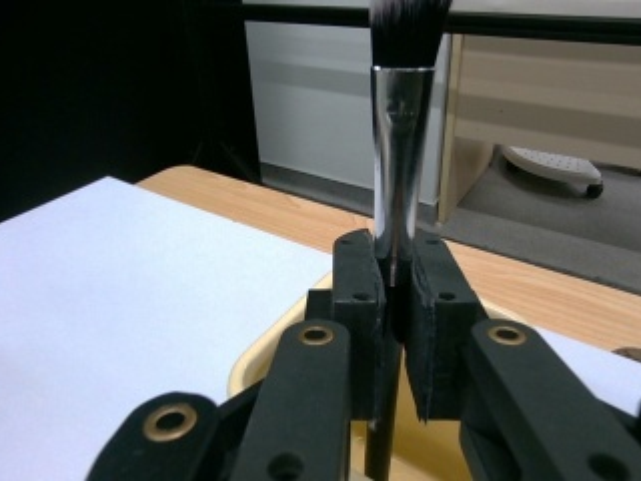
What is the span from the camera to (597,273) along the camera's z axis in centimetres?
124.7

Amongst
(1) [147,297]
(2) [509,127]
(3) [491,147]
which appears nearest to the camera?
(1) [147,297]

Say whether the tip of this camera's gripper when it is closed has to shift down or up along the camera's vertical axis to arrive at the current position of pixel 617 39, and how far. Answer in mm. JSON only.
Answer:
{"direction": "up", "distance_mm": 368}

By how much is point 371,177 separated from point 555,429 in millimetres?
1578

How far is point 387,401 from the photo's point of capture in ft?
0.34

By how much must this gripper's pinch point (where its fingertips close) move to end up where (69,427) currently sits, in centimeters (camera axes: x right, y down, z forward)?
(-15.5, 9.5, 13.6)

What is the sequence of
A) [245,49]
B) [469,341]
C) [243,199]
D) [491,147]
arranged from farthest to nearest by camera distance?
1. [491,147]
2. [245,49]
3. [243,199]
4. [469,341]

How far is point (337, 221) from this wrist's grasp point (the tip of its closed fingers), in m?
0.34

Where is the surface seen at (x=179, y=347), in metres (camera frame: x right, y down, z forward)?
(-0.092, 0.071, 0.292)

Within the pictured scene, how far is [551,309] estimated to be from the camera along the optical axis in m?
0.32

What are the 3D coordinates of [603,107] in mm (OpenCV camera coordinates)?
(738, -347, 1079)

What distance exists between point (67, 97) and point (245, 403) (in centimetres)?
142.2

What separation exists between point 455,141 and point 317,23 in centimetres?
59.0

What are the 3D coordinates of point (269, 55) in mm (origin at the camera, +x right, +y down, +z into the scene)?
(-183, -670, 1584)

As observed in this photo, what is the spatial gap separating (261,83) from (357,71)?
436 mm

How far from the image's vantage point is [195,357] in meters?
0.28

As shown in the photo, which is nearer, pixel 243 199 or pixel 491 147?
pixel 243 199

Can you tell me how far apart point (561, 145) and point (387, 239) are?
1321mm

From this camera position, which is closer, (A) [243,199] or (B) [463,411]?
(B) [463,411]

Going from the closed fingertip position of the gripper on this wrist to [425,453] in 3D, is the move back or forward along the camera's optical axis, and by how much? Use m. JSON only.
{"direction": "forward", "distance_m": 0.096}

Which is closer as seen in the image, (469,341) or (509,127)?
(469,341)

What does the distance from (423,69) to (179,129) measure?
1572 millimetres

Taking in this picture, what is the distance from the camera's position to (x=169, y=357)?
28.5 centimetres

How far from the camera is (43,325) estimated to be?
31.8 cm

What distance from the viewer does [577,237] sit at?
1402mm

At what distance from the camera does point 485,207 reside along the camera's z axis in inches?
63.01

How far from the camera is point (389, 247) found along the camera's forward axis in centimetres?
9.3
